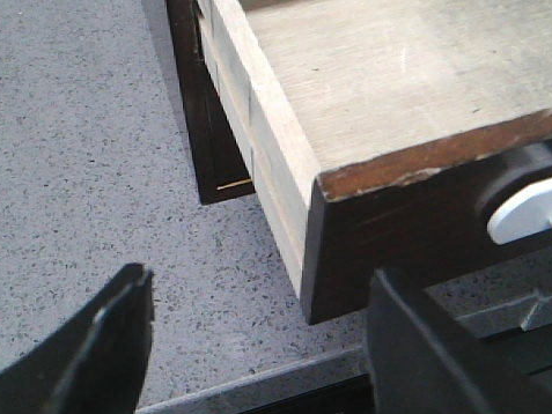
> Along the approach direction, how far must the gripper still advance to reach the pulled-out dark-brown wooden drawer near (389, 63)? Roughly is fine.
18 cm
> I'd like to know the vertical offset, gripper frame, from my fingers' line to the pulled-out dark-brown wooden drawer near (389, 63). Roughly is fine.
Up: 1 cm
> Left or right of the claw is the pulled-out dark-brown wooden drawer near (389, 63)?
Right
